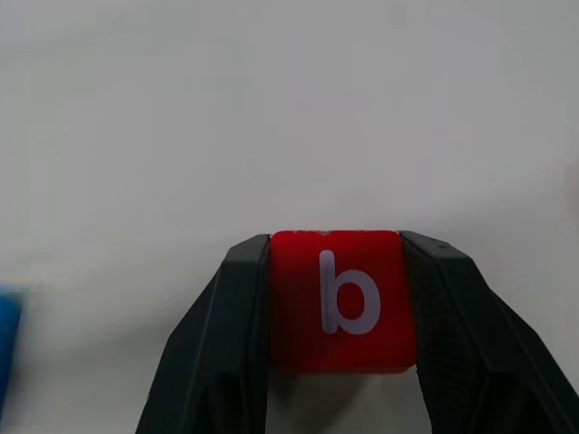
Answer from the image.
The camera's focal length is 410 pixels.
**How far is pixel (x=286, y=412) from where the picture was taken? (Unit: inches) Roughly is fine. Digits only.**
4

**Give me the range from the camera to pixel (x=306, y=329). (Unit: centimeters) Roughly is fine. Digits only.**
9

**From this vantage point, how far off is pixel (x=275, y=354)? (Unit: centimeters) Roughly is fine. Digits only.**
8

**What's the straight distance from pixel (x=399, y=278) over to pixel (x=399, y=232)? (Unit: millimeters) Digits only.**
12

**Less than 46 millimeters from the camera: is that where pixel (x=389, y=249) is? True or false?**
false

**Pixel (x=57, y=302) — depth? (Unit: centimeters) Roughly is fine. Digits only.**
11

